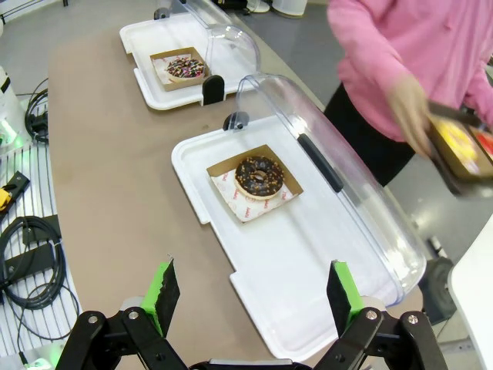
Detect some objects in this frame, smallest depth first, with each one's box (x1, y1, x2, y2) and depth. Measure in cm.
clear plastic lid: [229, 74, 426, 301], 41.6 cm
white plastic tray: [172, 116, 399, 361], 47.7 cm
brown cardboard box: [207, 145, 303, 223], 51.0 cm
chocolate donut: [235, 156, 283, 200], 52.5 cm
clear plastic lid: [155, 0, 260, 90], 56.9 cm
brown cardboard box: [150, 47, 210, 91], 61.7 cm
chocolate donut: [166, 57, 204, 80], 64.3 cm
white plastic tray: [119, 13, 255, 110], 74.4 cm

